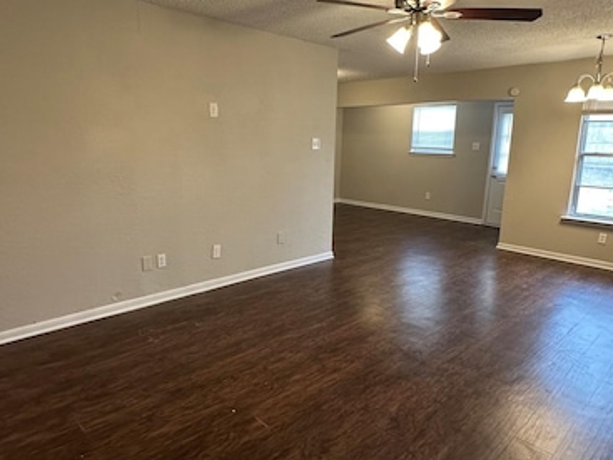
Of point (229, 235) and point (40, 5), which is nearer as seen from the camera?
point (40, 5)

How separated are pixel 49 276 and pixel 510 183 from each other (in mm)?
5245

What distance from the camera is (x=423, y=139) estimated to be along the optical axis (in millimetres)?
8008

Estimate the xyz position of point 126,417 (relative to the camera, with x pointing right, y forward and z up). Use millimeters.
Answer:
(-929, 2209, -963)

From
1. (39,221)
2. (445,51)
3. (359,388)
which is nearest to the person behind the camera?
(359,388)

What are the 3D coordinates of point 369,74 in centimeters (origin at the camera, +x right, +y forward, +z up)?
(99, 660, 241)

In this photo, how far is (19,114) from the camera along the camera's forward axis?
2.81 m

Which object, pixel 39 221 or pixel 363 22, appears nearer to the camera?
pixel 39 221

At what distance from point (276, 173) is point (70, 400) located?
9.12ft

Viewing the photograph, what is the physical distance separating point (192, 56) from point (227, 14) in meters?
0.45

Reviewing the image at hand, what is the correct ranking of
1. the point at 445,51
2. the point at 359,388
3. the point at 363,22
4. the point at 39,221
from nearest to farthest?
the point at 359,388, the point at 39,221, the point at 363,22, the point at 445,51

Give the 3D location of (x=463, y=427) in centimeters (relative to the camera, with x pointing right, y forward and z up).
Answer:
(80, 218, -100)

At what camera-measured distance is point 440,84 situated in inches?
243

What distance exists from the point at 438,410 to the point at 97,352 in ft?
7.16

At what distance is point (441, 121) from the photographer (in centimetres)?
772

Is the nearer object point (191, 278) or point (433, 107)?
point (191, 278)

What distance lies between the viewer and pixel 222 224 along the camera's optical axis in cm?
410

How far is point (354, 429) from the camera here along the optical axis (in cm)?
215

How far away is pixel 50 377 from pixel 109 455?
901 mm

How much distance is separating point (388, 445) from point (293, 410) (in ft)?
1.73

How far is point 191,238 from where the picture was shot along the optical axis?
3882mm

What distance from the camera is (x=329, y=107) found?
15.8 ft

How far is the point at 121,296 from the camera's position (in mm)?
3511
